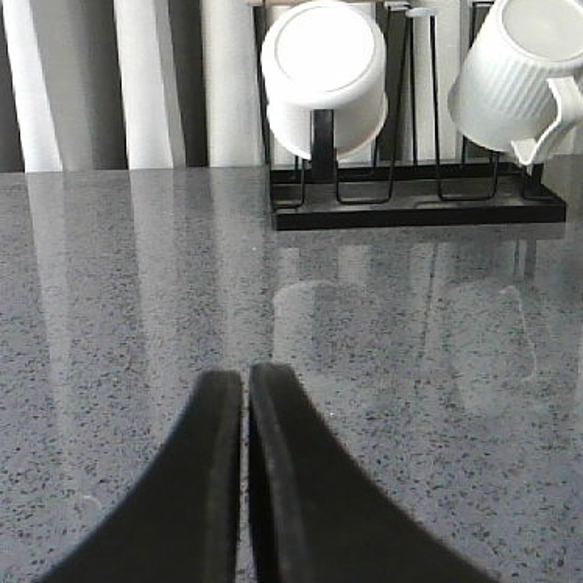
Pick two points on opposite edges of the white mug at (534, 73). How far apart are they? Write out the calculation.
Physical size ≈ 8.4 cm
Edge pixels: (473, 45), (582, 95)
Size in the image = √((582 - 473)² + (95 - 45)²) = 120 px
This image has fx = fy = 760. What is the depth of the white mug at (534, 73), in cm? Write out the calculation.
Depth = focal length · physical size / size in the image = 760 · 8.4 / 120 = 53.2 cm
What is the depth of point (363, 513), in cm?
7.4
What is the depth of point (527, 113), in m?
0.541
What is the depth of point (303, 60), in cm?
52.9
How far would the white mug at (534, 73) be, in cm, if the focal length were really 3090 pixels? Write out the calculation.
Depth = focal length · physical size / size in the image = 3090 · 8.4 / 120 = 216.3 cm
